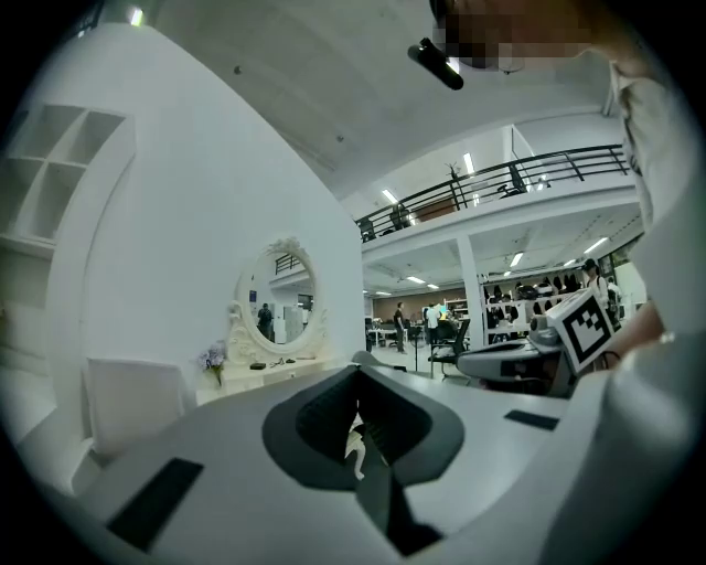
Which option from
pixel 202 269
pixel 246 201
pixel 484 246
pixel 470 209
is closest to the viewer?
pixel 202 269

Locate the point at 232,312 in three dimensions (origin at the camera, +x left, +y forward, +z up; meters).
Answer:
(0.607, 0.719, -0.149)

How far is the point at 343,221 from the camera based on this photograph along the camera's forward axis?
5.152 ft

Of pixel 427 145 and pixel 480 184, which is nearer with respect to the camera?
pixel 480 184

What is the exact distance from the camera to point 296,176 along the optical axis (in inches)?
46.75

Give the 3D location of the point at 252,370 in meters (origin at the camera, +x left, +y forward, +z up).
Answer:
(0.494, 0.682, -0.424)

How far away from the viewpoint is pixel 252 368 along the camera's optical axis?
0.69m

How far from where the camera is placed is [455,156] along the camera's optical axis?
129.85 inches

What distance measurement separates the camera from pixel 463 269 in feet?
8.20

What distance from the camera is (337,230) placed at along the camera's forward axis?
1465mm

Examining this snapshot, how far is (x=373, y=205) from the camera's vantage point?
17.450 feet

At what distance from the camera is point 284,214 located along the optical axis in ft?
3.44

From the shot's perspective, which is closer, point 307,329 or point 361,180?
point 307,329

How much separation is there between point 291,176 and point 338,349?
4.646ft

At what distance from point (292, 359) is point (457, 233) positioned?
121.07 inches

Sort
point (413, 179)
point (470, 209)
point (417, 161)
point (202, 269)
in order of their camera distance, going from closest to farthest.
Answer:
point (202, 269)
point (470, 209)
point (417, 161)
point (413, 179)

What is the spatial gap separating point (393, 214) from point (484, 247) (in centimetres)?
221.0

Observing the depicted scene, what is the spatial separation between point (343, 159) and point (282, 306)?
15.883 ft

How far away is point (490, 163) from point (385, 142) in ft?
9.51

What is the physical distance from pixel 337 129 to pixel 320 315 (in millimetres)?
4713

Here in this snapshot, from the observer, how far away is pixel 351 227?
166.3 centimetres

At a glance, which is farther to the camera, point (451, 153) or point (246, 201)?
point (451, 153)

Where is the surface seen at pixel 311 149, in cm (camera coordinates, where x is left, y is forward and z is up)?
(120.4, 393.0, 380.6)
